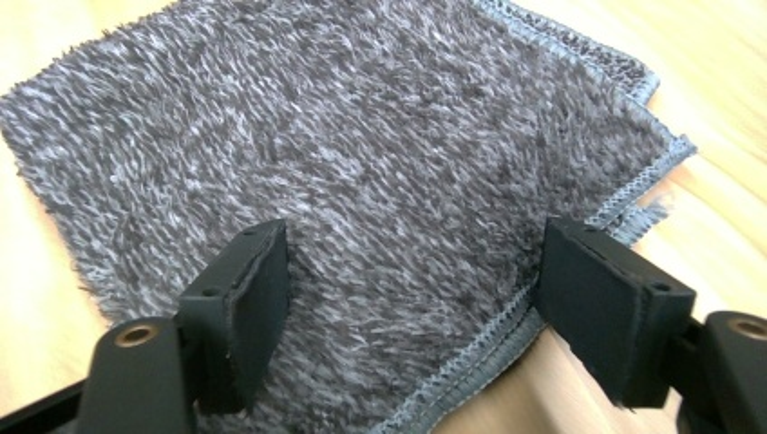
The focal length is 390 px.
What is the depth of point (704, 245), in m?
0.112
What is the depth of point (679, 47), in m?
0.141
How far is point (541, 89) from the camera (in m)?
0.117
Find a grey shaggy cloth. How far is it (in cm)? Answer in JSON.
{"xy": [404, 123], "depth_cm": 11.4}
